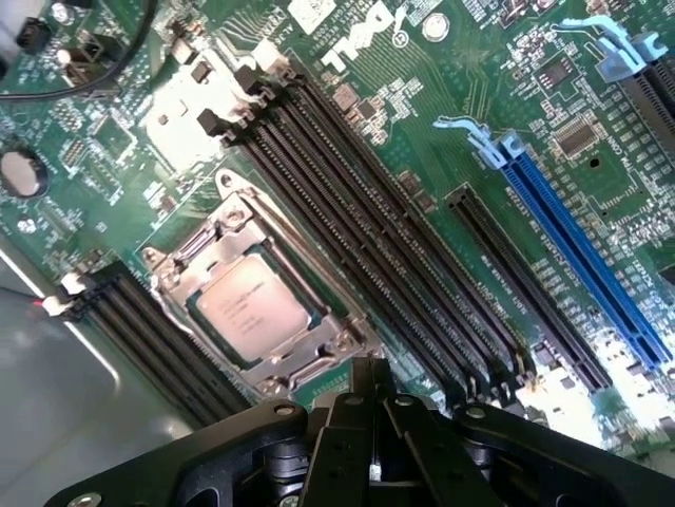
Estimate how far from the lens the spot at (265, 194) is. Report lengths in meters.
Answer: 0.166 metres
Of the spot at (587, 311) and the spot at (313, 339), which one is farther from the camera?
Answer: the spot at (313, 339)
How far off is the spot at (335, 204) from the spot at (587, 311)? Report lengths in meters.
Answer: 0.101 metres
